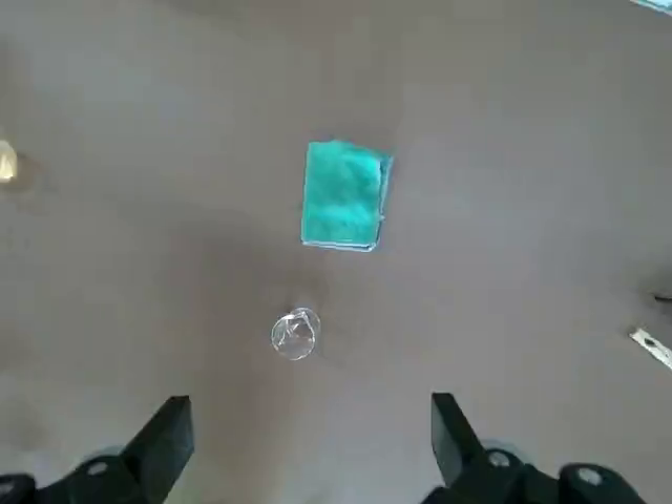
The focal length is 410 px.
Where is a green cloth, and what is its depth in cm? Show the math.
Location: (347, 173)
Edges: (338, 248), (351, 144)
Size in pixels = sqrt((351 - 338)^2 + (248 - 144)^2) = 105 px
True size ≈ 14.7 cm
Depth = focal length * true size / size in pixels = 410 * 14.7 / 105 = 57.4 cm
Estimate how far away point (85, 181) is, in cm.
62.9
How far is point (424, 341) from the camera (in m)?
0.592
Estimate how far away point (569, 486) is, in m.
0.127
